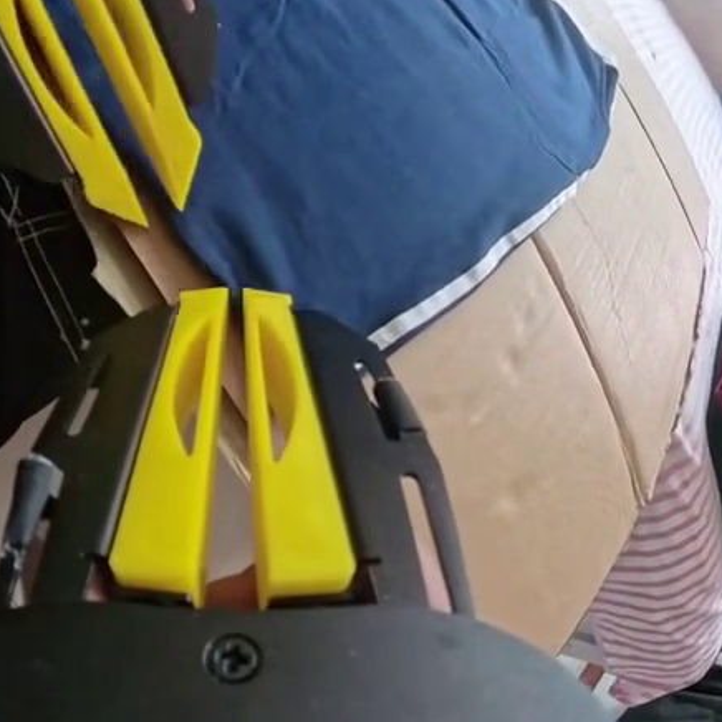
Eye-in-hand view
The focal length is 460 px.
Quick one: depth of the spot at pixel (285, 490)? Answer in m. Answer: 0.073 metres
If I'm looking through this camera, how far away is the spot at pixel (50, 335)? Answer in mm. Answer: 280 millimetres
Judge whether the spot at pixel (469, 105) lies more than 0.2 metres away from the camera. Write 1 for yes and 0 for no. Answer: 1
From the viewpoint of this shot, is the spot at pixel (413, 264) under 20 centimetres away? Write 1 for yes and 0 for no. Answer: 0
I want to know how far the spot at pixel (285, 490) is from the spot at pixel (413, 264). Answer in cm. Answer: 30.3 centimetres
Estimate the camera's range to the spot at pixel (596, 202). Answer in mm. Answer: 594 millimetres
